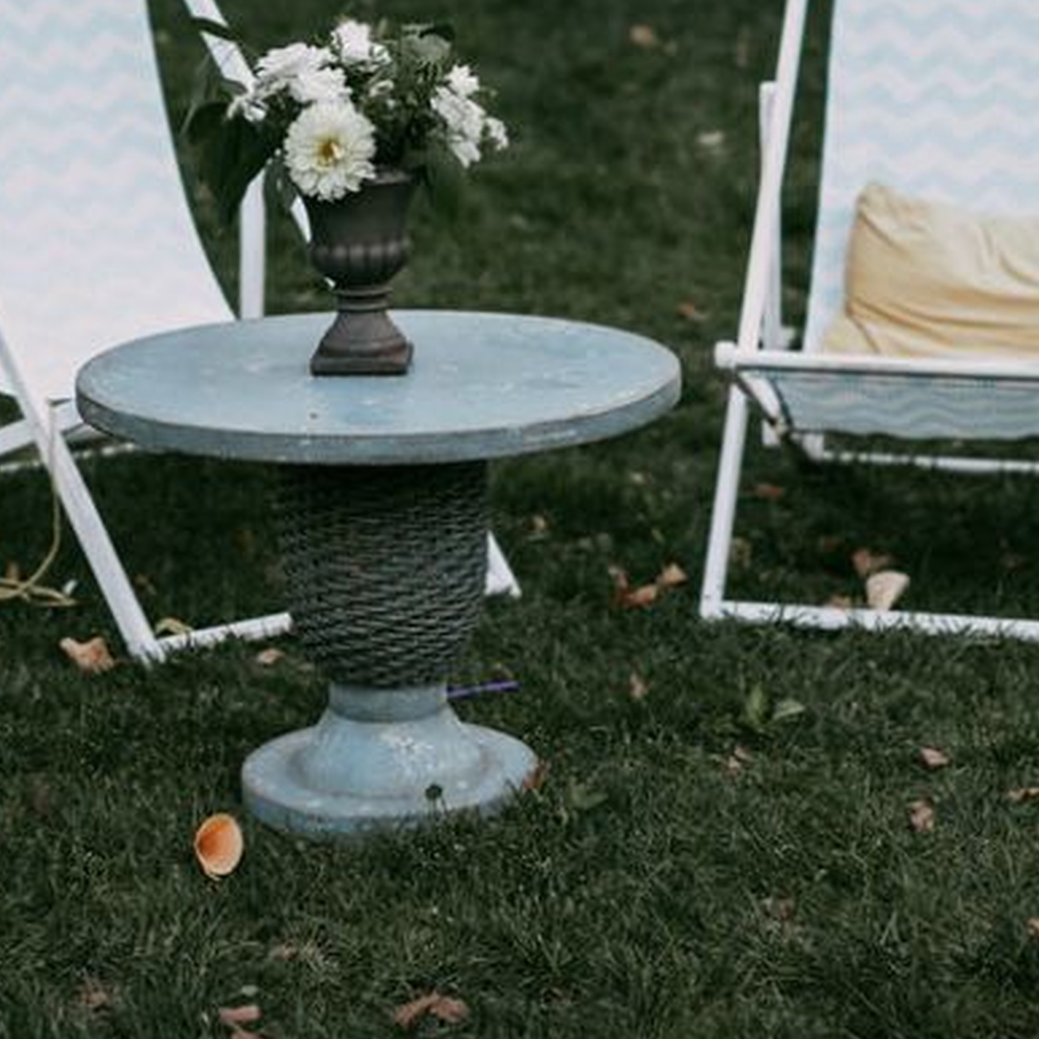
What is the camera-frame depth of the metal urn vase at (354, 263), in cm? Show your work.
Edges: (381, 174), (381, 377)
Physical span across the view ≈ 28.0 cm
Span in the image = 377 - 174 = 203 px
Focal length ≈ 2550 px
Depth = focal length · physical span / span in the image = 2550 · 28.0 / 203 = 351.7 cm
